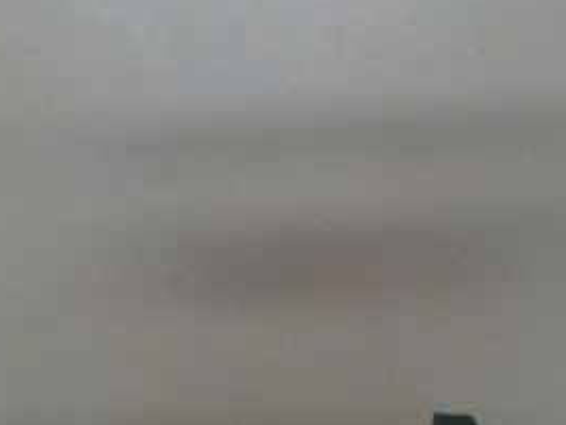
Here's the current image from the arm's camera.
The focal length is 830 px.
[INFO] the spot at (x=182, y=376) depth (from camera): 0.584 metres
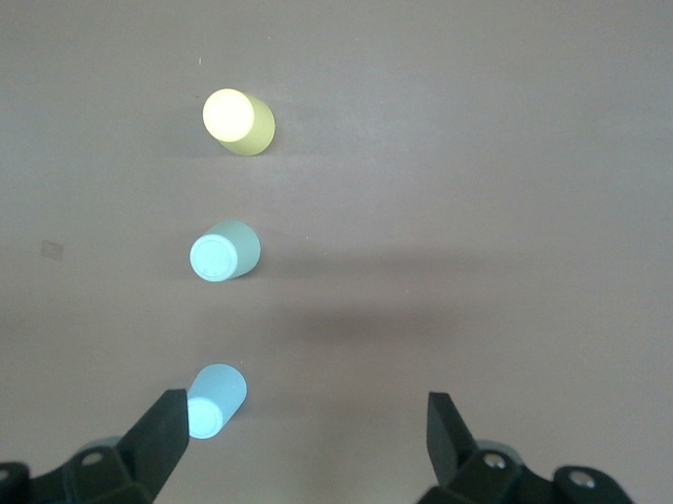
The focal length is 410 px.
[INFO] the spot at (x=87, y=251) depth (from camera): 0.557 metres
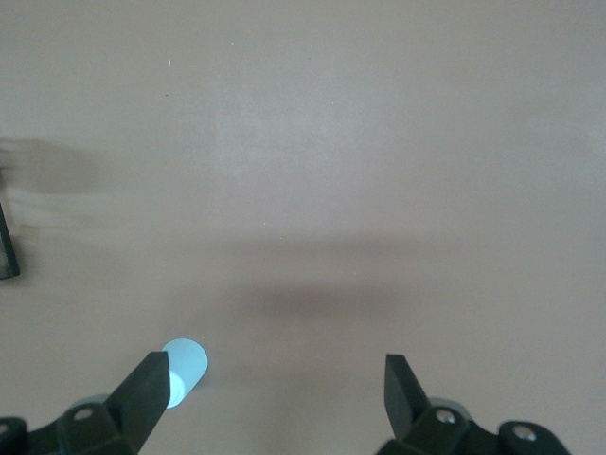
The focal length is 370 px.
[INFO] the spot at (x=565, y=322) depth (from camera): 0.571 metres
